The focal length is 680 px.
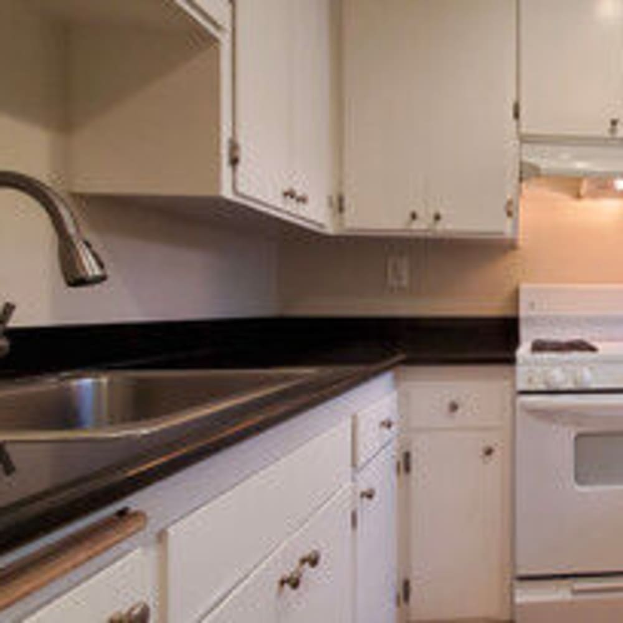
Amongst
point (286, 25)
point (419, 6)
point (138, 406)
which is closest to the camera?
point (138, 406)

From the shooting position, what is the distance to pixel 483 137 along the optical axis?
7.87 ft

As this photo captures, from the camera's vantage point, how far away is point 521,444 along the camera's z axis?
2.07m

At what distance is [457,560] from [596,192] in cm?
152

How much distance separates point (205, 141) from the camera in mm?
1476

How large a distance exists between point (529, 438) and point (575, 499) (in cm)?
23

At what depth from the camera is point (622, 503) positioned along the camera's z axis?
81.0 inches

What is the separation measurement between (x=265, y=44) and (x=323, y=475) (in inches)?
42.4

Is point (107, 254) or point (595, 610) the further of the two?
point (595, 610)

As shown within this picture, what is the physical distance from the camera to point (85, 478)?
59cm

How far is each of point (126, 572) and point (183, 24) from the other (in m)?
1.13

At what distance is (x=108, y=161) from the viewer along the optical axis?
1530 millimetres

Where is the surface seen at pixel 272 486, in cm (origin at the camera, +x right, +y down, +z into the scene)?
(-6, 27, 103)

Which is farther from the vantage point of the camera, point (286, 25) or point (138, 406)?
point (286, 25)

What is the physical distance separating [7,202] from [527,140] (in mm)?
1795

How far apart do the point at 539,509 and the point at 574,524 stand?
4.4 inches

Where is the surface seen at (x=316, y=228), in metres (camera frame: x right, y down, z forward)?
(0.02, -0.28, 2.27)

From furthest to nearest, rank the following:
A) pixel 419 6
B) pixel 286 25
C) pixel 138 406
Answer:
1. pixel 419 6
2. pixel 286 25
3. pixel 138 406

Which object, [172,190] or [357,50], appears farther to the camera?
[357,50]

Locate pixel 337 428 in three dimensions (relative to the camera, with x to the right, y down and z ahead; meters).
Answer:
(0.05, 0.24, 1.40)

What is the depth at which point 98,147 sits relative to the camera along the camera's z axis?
1530 millimetres

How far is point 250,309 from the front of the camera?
8.49ft

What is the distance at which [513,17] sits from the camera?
2.39 meters
